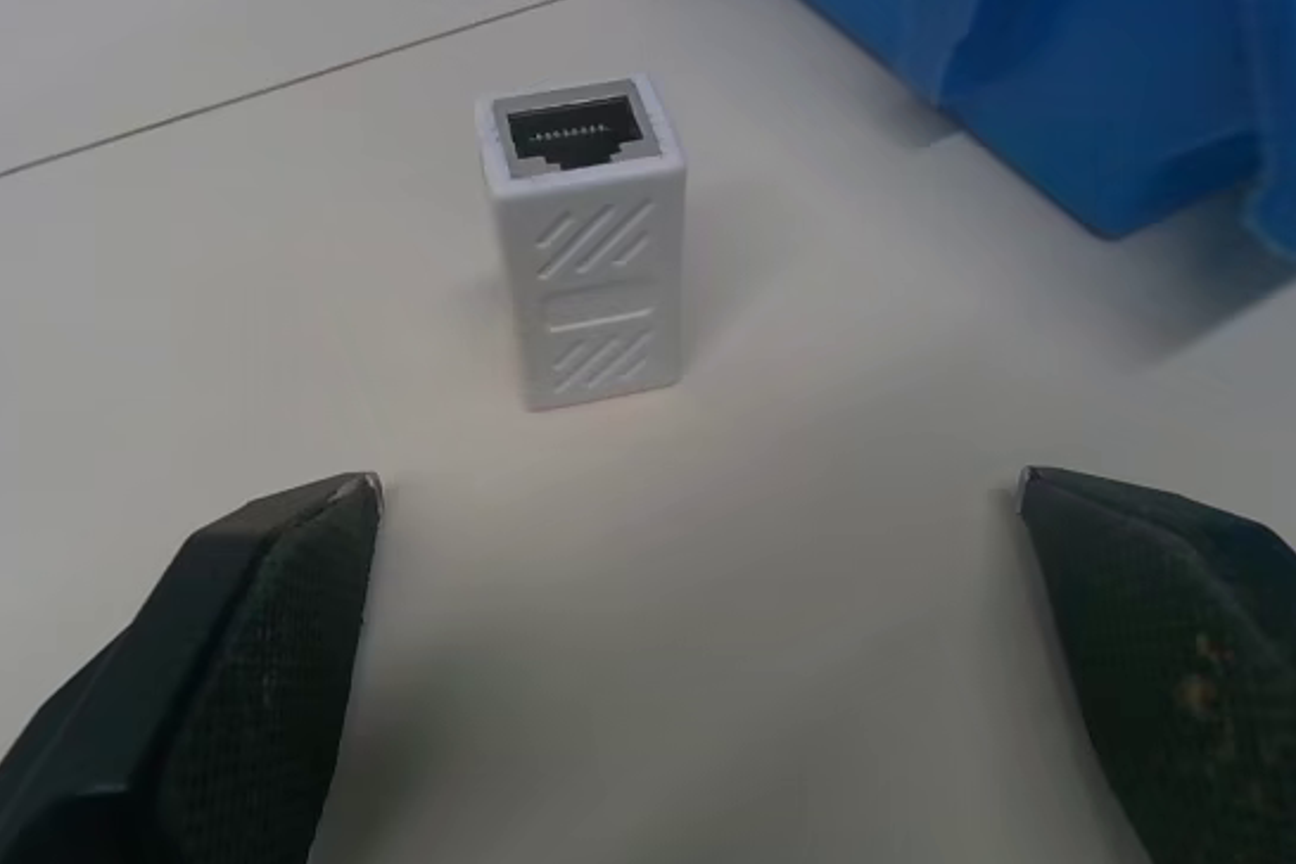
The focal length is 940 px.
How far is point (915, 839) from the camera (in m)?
0.083
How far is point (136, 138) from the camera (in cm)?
15.0
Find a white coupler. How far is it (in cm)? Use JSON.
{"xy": [582, 240], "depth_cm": 9.7}
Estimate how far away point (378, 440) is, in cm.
11.1
